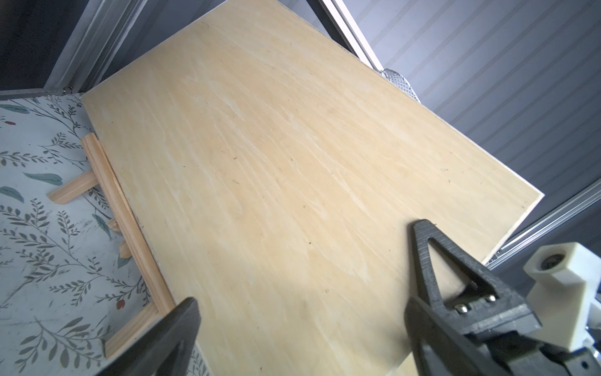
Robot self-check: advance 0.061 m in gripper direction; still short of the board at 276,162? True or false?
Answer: True
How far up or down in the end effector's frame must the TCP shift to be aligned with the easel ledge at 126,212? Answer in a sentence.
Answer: For the arm to point straight at the easel ledge at 126,212, its up/down shift in the end effector's frame is 3.2 cm down.
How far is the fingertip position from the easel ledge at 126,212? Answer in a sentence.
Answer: The easel ledge at 126,212 lies roughly 22.1 cm from the fingertips.
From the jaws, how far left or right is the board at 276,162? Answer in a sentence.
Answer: The left/right gap between the gripper fingers and the board at 276,162 measures 2.4 cm left.
